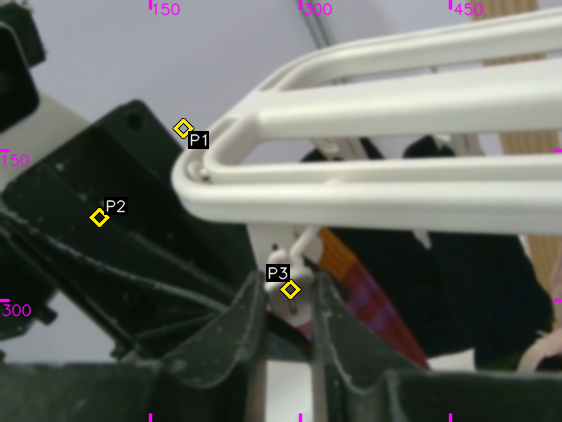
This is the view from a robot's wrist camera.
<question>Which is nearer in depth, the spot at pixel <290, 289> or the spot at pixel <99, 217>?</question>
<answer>The spot at pixel <290, 289></answer>
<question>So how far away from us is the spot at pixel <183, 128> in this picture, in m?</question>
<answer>0.831 meters</answer>
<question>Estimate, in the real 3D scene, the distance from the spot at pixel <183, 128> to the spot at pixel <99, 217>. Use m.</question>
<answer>0.691 meters</answer>
